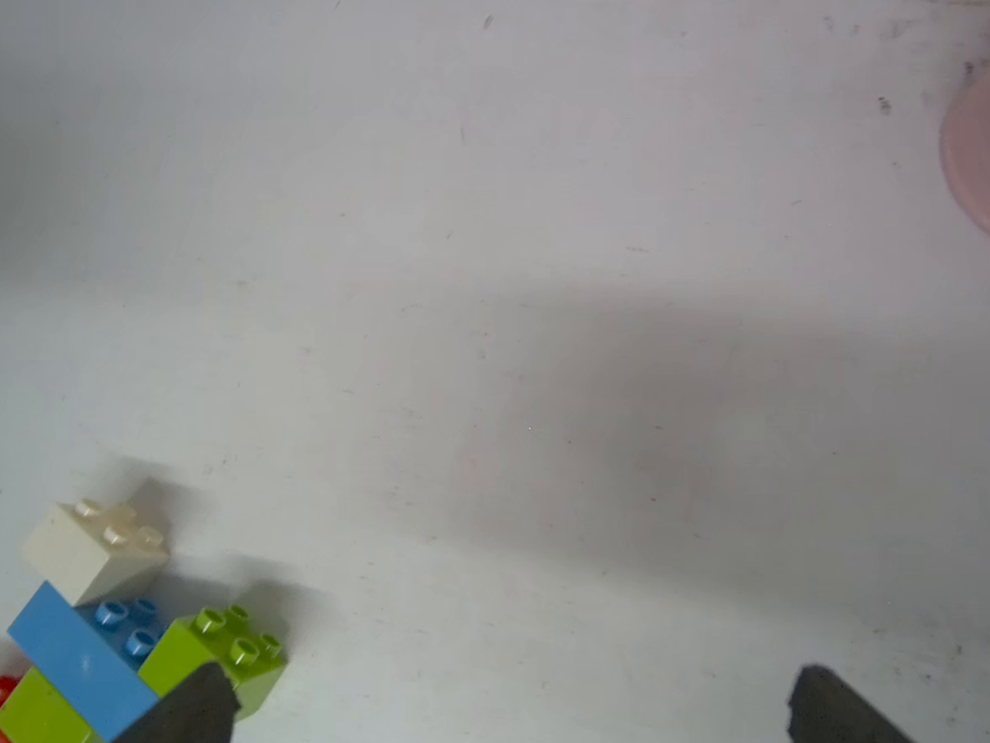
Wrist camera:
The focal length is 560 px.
Input: Could you estimate how far the lime-green brick at pixel [215, 636] is from the camera?
Output: Approximately 7.4 inches
Input: To grab the lime-green brick at pixel [215, 636], do I steer left or right?
Output: Left
Input: Tell me how far the end effector's fingertips are from the blue brick at pixel [88, 646].
Output: Approximately 6.4 inches
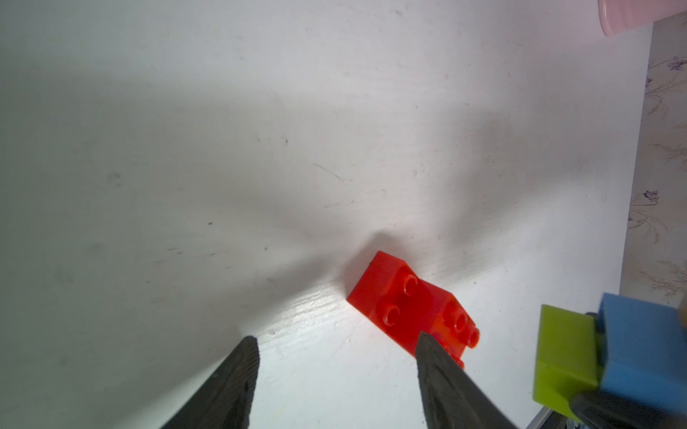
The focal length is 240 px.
Input: Could you estimate how far the lime-green brick at pixel [566, 376] is from the camera?
Output: Approximately 4.1 inches
Input: To grab the lime-green brick at pixel [566, 376], do I steer left or right?
Output: Right
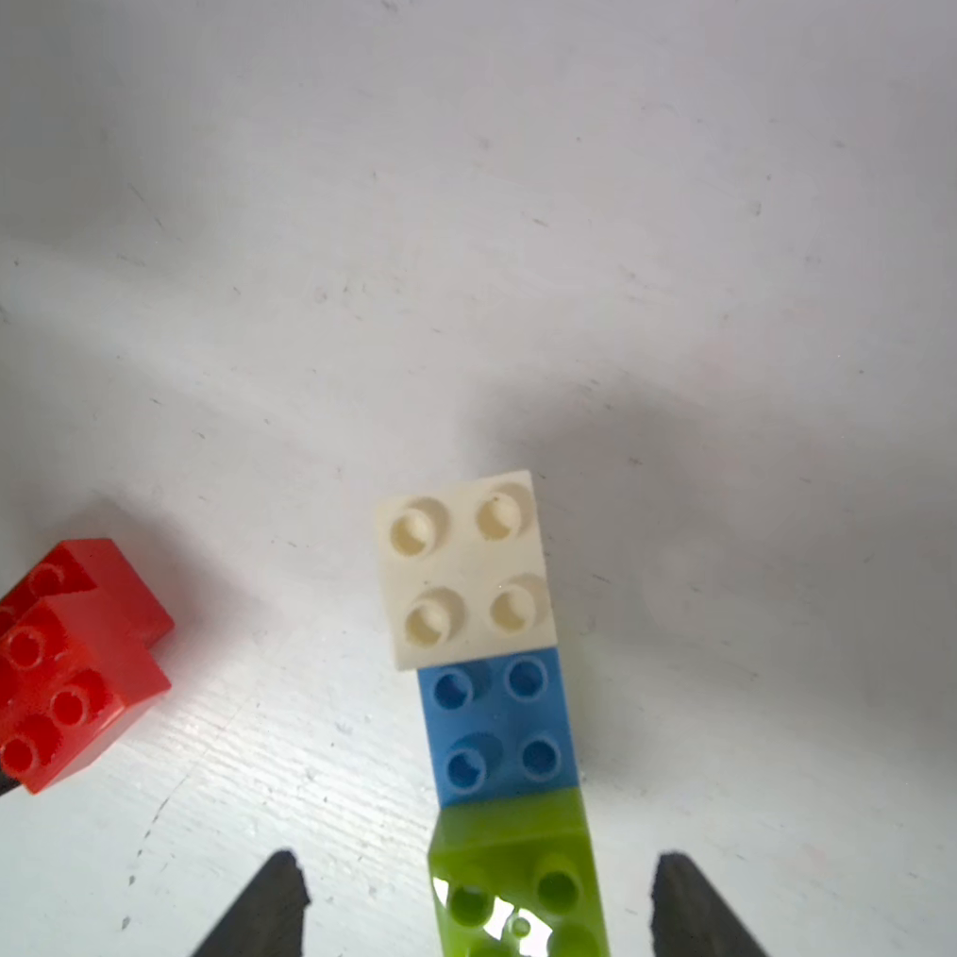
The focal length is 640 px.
Input: Could you estimate how far the blue brick at pixel [497, 718] is from the camera?
Output: Approximately 5.5 inches
